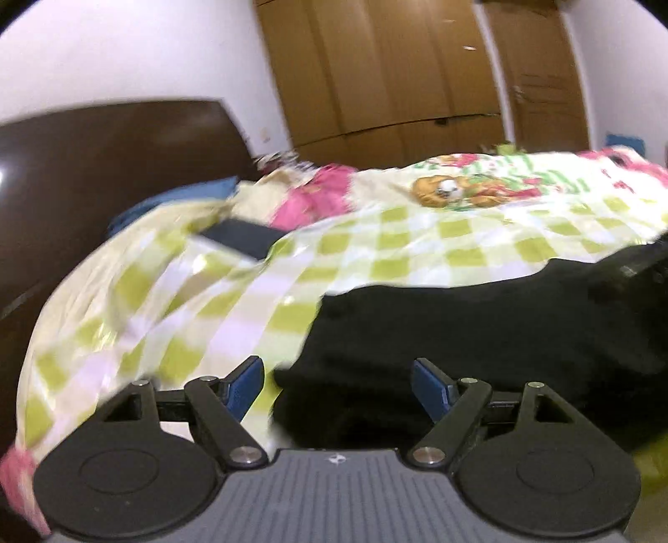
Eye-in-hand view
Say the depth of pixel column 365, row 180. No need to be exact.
roughly 38 inches
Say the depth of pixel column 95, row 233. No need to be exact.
roughly 23 inches
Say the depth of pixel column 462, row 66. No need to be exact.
roughly 66 inches
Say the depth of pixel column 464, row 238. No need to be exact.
roughly 18 inches
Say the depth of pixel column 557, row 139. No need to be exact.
roughly 84 inches
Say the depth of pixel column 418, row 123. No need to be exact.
roughly 78 inches
